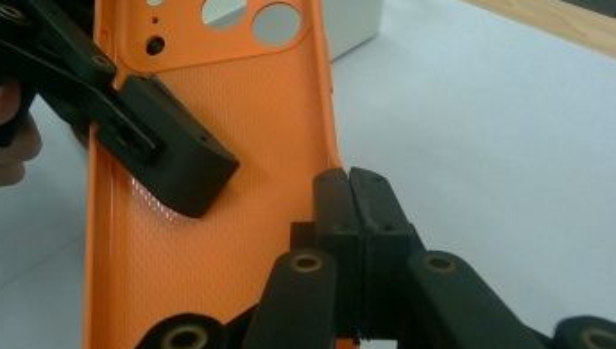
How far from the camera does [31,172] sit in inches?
12.64

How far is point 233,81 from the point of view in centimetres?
13.2

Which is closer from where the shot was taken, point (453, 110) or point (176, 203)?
point (176, 203)

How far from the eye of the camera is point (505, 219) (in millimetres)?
254

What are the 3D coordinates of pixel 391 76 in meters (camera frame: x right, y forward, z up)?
(0.075, 0.352, 0.089)

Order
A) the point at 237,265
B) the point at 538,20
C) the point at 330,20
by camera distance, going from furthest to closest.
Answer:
the point at 538,20 → the point at 330,20 → the point at 237,265

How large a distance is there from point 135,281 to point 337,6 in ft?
0.92

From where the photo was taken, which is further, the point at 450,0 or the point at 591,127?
the point at 450,0

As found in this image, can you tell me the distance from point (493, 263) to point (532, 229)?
38mm

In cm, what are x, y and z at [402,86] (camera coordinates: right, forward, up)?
(8.2, 34.2, 7.7)

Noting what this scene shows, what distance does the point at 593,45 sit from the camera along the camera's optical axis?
0.38m

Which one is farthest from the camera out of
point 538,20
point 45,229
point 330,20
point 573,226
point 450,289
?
point 538,20

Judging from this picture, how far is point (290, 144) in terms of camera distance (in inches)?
4.80

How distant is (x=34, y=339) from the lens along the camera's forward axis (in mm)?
236

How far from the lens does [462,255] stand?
242 mm

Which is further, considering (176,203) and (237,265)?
(176,203)

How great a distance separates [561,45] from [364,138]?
0.21 m

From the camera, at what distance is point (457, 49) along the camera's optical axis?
14.42 inches

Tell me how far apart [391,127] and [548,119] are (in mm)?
123

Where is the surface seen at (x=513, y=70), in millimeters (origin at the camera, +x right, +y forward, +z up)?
(181, 342, 91)

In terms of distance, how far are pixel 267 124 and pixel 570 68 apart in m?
0.33

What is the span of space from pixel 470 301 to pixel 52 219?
31.6 cm

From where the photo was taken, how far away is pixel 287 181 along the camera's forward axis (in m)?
0.12
